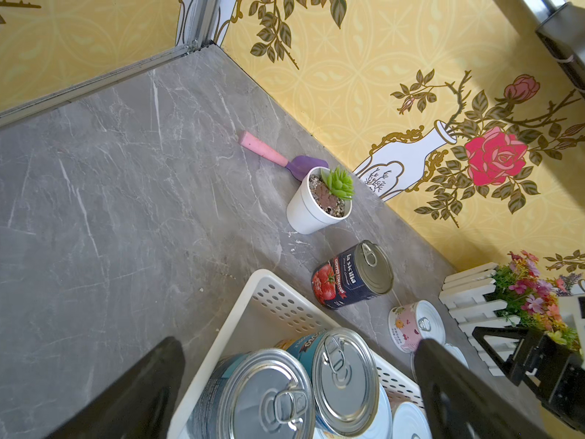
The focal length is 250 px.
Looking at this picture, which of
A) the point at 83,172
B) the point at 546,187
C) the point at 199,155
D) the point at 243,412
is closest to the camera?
the point at 243,412

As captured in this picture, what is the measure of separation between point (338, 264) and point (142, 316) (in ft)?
0.832

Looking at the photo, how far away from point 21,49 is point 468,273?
2.832ft

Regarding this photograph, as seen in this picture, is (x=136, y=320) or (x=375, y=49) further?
(x=375, y=49)

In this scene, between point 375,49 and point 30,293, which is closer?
point 30,293

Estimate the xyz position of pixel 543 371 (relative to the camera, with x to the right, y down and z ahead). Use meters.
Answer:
(0.297, 0.167, 0.290)

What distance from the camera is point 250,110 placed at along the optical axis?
51.3 cm

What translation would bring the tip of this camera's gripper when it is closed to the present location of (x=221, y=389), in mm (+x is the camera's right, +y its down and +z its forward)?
(-56, 74, 95)

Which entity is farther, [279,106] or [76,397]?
[279,106]

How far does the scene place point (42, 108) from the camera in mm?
329

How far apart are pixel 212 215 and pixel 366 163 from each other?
0.421 m

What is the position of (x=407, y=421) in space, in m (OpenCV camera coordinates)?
(0.149, 0.243, 0.321)

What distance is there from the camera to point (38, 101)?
336mm

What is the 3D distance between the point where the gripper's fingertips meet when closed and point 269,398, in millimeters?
142

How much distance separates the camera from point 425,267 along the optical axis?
2.013 feet

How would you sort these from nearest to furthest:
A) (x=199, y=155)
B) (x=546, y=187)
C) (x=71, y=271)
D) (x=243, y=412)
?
1. (x=243, y=412)
2. (x=71, y=271)
3. (x=199, y=155)
4. (x=546, y=187)

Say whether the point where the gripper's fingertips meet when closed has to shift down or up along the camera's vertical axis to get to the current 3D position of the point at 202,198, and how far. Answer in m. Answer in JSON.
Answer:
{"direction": "up", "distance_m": 0.079}

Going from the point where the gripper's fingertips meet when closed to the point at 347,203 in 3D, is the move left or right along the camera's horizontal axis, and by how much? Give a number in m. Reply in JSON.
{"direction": "right", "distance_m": 0.093}

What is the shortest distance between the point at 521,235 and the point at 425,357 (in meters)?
0.723

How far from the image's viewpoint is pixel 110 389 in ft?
0.229

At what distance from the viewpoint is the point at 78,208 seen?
0.924 feet

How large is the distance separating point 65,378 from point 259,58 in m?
0.590

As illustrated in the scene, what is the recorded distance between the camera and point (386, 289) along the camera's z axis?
342mm

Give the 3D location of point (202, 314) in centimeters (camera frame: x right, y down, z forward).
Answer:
(-11.0, 10.9, 30.5)

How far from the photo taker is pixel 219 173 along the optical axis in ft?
1.331

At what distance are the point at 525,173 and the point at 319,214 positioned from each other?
0.477m

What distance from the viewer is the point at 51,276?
24.8 cm
